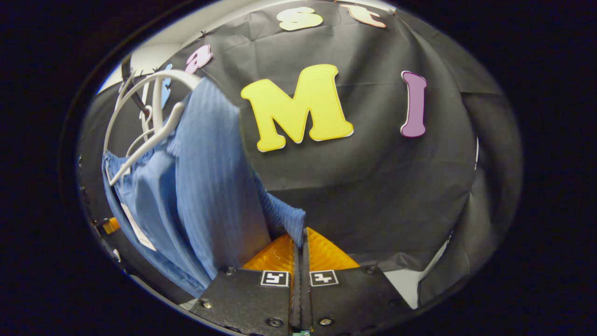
Distance from the surface at [270, 123] to the surface at [279, 267]?
19.4 inches.

the depth at the surface at [403, 93]?
14.0 inches.

which of the surface at [279, 267] and the surface at [370, 101] does the camera see from farther away
The surface at [370, 101].

Please give distance of the surface at [369, 131] from the surface at [370, 101].
4.7 inches.

Guess how far the surface at [420, 168] is from the lens.
18.1 inches.

How far is the surface at [270, 123] from me, looking through this camera?
19.2 inches.

How far into the scene is the surface at [369, 131], counting from the camera?
17.2 inches.

What is the depth value of the surface at [309, 171]?
20.3 inches.

